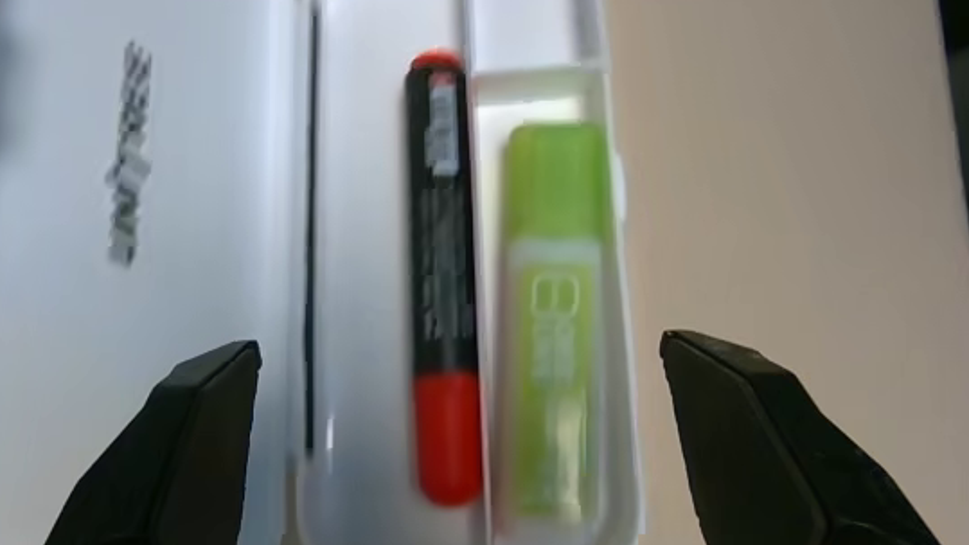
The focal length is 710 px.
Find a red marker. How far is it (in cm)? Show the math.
Pixel: (446, 358)
Edge pixels: (434, 51), (450, 504)
Size in the image = √((450 − 434)² + (504 − 51)²) = 453 px
Actual size ≈ 12.5 cm
Distance from the camera = focal length × actual size ÷ size in the image = 710 × 12.5 ÷ 453 = 19.6 cm
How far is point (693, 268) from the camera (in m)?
0.195
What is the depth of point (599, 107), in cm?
20.4
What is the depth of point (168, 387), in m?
0.100
